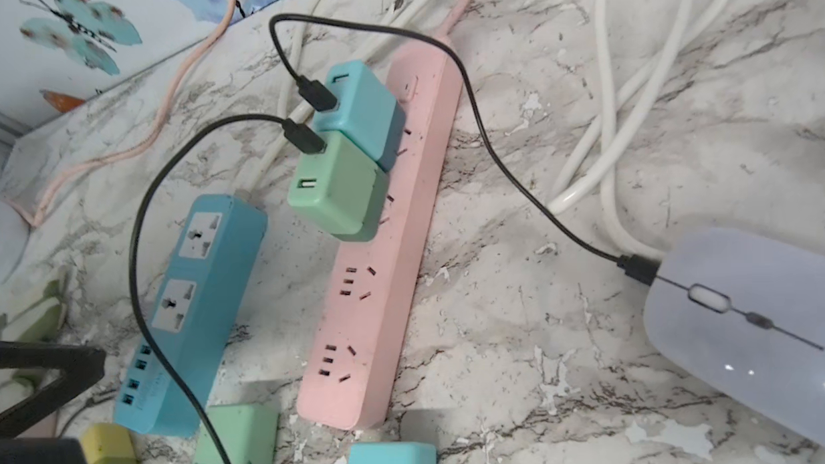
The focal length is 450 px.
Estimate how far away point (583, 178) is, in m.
0.228
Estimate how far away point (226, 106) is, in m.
0.424
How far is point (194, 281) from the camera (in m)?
0.307
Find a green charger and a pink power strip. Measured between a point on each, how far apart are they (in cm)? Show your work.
Green charger: at (245, 424), depth: about 25.5 cm
Pink power strip: at (347, 380), depth: about 23.3 cm
Offset in the image plane: about 7.0 cm
Depth offset = 25.5 - 23.3 = 2.2 cm
Straight-line distance = sqrt(offset in the image plane^2 + depth offset^2) = sqrt(7.0^2 + 2.2^2) = 7.3 cm
